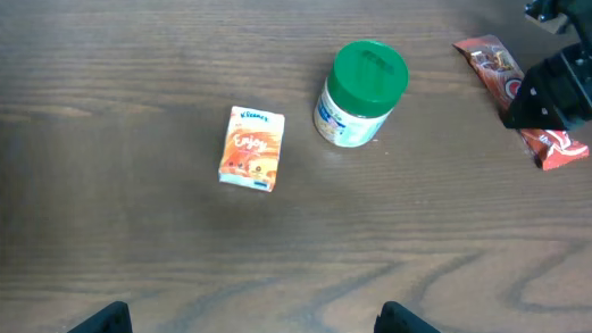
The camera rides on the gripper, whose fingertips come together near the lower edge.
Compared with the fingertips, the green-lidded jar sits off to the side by 9.6 centimeters right.
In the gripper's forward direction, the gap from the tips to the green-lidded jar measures 24.7 centimeters.
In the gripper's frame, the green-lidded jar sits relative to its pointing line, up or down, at 1.8 centimeters up.
